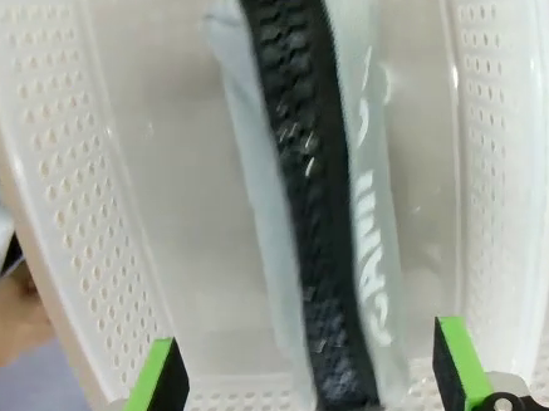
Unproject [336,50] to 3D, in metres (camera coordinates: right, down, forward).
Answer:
(0.019, -0.047, 0.132)

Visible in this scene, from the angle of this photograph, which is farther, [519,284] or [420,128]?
[420,128]

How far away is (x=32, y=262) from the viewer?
276mm

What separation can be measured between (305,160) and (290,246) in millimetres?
36

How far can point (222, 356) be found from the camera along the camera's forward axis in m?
0.284

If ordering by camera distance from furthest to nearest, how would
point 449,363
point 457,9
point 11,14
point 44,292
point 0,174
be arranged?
point 44,292
point 0,174
point 457,9
point 11,14
point 449,363

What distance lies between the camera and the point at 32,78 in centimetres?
17.6

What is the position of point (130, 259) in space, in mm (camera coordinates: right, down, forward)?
(-80, 30, 244)

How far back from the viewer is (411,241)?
0.248 m

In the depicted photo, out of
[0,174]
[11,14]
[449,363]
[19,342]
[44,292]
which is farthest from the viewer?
[19,342]

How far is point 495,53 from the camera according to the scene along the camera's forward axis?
0.543 feet

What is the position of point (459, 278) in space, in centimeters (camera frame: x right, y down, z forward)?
(10.9, 4.3, 25.2)

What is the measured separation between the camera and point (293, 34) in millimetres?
132

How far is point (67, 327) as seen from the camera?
293 mm

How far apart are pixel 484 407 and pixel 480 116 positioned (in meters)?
0.144

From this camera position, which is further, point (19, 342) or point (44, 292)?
point (19, 342)

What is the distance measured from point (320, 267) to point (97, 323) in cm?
12.4

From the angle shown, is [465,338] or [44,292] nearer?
[465,338]

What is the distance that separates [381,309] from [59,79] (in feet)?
0.578

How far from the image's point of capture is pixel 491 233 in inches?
8.10

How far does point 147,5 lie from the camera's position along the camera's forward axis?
8.24 inches

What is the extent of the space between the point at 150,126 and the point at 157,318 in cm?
11.6
